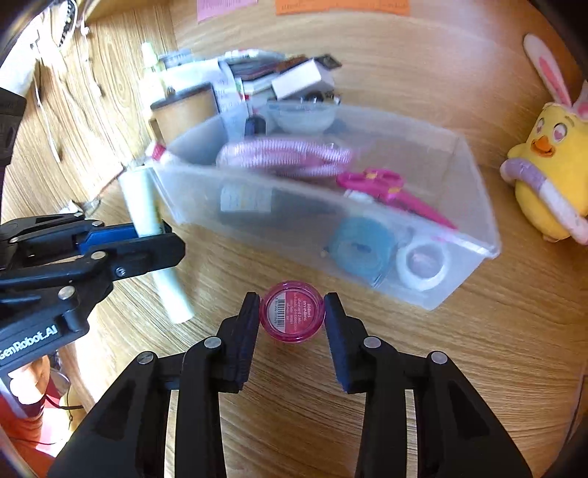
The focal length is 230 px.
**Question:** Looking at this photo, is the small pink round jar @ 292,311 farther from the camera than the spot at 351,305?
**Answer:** No.

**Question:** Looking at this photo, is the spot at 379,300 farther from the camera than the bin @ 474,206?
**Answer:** Yes.

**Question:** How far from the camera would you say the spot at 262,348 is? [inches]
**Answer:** 5.2 in.

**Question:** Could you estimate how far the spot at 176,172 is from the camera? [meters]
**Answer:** 0.150 m.

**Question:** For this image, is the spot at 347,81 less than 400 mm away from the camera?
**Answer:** Yes.

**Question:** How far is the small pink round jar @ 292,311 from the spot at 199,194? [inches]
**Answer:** 4.4 in.

